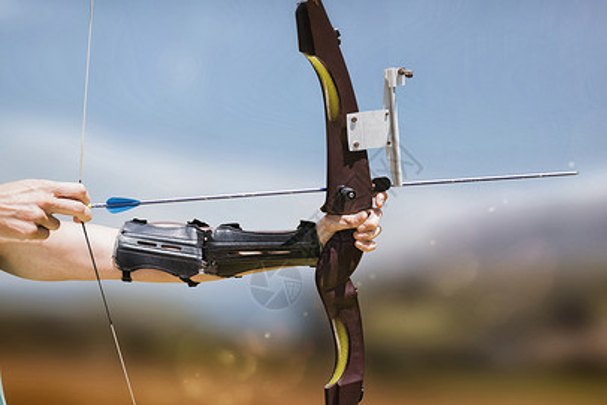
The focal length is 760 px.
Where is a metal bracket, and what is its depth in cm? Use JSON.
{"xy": [381, 124], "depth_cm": 114.5}
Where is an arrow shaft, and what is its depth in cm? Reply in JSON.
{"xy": [323, 190], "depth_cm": 116.9}
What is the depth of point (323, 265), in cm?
117.4
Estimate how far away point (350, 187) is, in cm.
116.3
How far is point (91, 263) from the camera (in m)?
1.259
